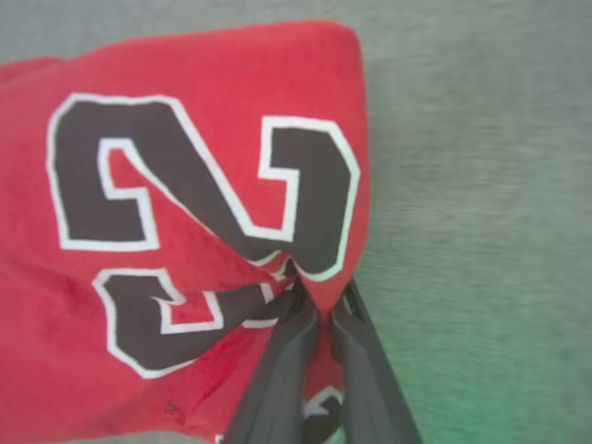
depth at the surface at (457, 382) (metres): 0.10
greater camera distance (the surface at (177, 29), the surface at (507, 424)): surface at (177, 29)
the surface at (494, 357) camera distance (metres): 0.10
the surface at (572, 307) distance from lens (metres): 0.09
